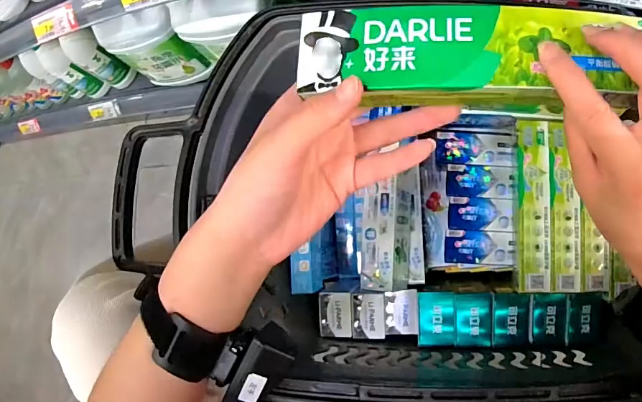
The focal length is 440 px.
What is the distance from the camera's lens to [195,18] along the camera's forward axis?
53.4 centimetres

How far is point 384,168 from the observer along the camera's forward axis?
238 millimetres

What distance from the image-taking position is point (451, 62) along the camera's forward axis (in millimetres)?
195

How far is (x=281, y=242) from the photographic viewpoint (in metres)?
0.246

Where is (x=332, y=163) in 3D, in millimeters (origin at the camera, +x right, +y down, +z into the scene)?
(6, -21, 255)

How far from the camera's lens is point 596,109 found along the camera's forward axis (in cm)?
16.4

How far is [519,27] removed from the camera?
0.186 meters

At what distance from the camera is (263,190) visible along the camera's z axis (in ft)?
0.717

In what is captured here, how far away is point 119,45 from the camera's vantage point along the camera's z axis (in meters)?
0.617

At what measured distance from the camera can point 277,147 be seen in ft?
0.690
